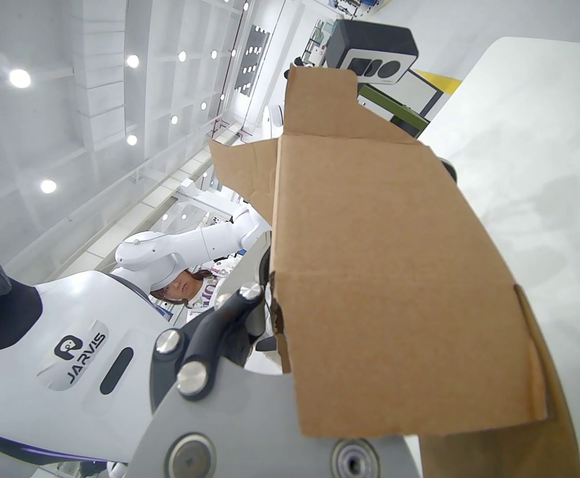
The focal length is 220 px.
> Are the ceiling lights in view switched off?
No, the ceiling lights are glowing.
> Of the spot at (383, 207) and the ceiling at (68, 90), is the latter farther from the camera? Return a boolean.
true
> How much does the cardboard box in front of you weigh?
Can't tell from the photo.
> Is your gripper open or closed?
Can't tell; the cardboard hides the fingertips.
